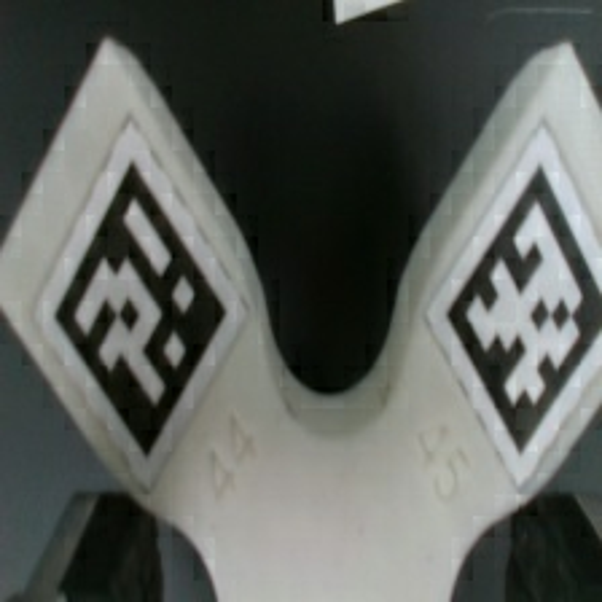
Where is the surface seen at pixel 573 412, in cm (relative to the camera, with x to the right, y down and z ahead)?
(4.6, 1.1, 7.3)

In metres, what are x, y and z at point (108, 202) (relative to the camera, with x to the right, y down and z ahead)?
(-0.029, -0.008, 0.064)

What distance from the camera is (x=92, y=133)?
0.204ft

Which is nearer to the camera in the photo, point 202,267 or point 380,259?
point 202,267

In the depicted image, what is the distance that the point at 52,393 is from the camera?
109mm

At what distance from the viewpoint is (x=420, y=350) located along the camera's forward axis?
70 mm

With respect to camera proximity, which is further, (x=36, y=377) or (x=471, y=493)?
(x=36, y=377)

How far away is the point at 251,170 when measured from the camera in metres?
0.103

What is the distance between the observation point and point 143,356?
0.067 m

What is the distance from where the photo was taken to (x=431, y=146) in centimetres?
10.3

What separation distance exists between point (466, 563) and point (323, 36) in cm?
8.7

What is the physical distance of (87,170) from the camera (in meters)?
0.063

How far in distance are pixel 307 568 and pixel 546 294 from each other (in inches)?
1.88

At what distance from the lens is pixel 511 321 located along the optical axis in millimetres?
71

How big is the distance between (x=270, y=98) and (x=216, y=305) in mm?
44

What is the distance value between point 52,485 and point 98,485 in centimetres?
1.2

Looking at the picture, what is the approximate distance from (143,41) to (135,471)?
5.9 cm

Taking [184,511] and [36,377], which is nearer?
[184,511]

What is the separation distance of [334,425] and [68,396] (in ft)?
0.138

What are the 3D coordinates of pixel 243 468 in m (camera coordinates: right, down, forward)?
(-0.010, 0.016, 0.071)

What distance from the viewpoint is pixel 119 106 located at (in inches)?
2.42
